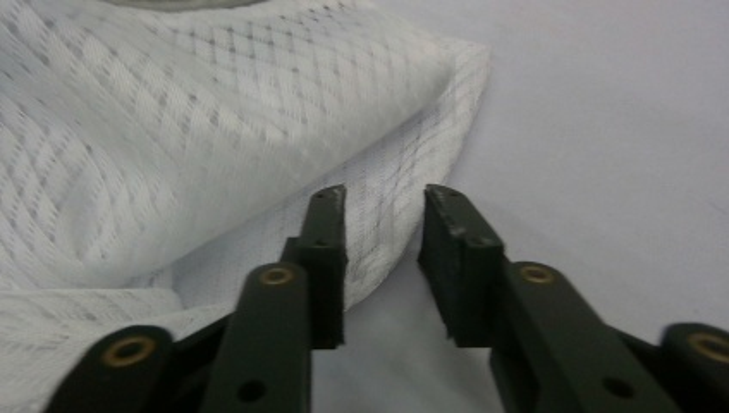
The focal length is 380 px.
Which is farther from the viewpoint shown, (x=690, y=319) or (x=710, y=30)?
(x=710, y=30)

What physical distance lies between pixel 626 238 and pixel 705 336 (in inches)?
2.19

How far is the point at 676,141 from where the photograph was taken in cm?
12.1

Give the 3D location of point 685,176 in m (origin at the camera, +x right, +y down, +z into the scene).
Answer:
(0.100, -0.009, 0.116)

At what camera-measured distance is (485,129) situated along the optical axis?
12.9 cm

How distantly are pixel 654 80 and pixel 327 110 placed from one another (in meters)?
0.117

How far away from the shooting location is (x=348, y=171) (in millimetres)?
120

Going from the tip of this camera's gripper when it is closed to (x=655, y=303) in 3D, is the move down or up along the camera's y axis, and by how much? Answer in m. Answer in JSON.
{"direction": "down", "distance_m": 0.020}

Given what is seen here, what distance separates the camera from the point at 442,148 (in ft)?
0.368

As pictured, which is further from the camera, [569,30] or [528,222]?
[569,30]

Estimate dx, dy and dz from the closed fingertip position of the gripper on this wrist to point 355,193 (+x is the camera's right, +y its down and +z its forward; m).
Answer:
(-0.011, -0.010, 0.000)

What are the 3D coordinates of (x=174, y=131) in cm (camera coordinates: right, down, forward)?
(-5.0, -2.0, 9.8)

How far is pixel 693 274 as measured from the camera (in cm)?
10.4

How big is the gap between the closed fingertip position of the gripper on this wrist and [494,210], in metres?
0.033

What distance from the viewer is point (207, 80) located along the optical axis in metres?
0.105

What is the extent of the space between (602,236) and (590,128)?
0.039 meters

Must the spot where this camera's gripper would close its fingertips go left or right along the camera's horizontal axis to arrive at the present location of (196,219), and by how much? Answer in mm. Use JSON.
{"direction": "left", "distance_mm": 56}

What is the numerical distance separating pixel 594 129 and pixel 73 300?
0.165 meters

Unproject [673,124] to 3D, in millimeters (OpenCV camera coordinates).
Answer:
(103, -27, 124)

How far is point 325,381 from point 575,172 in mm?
99

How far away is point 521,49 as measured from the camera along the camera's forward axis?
143 mm

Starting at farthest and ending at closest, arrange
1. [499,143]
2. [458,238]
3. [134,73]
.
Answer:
[499,143], [134,73], [458,238]

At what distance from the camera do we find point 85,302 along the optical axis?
0.322ft

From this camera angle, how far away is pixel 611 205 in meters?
0.114

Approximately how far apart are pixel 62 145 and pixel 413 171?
0.106m

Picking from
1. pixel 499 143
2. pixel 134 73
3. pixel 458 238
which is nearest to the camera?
pixel 458 238
